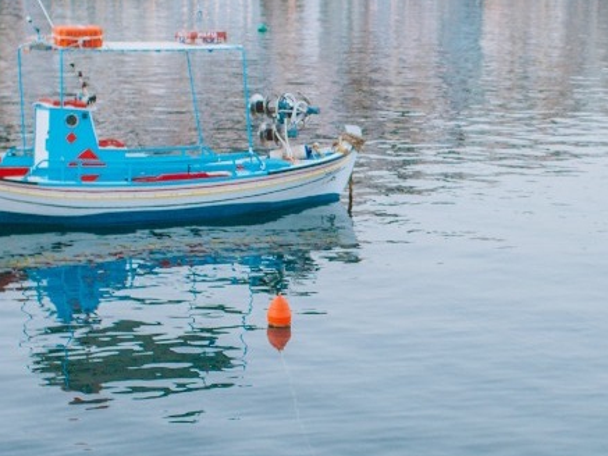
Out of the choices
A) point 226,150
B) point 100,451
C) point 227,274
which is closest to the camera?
point 100,451

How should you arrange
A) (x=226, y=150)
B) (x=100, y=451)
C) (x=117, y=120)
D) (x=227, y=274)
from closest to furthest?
(x=100, y=451)
(x=227, y=274)
(x=226, y=150)
(x=117, y=120)

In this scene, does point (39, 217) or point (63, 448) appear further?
point (39, 217)

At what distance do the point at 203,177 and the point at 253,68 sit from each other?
90.2ft

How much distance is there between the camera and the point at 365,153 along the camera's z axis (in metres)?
35.3

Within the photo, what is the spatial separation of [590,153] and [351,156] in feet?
30.2

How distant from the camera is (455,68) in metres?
54.6

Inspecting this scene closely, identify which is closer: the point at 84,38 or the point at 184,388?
the point at 184,388

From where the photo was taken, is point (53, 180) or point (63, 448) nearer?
point (63, 448)

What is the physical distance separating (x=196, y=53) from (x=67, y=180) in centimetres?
3413

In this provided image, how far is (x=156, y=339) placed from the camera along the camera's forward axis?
20.1 metres

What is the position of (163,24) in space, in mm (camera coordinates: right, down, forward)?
(-6927, -10077, 72041)

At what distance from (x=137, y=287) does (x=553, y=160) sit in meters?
14.3

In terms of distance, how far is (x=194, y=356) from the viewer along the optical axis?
767 inches

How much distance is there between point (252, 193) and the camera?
89.1ft

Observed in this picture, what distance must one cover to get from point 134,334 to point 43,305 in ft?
7.17

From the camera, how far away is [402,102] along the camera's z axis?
1758 inches

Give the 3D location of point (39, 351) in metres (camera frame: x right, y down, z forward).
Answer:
(-3.52, 1.64, 19.67)

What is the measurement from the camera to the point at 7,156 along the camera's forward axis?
27.2m

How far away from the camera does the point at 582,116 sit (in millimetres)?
41997

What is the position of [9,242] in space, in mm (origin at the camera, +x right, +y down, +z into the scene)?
(-5132, 251, 25679)

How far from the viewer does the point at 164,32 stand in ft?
219

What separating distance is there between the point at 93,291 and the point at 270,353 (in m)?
4.27
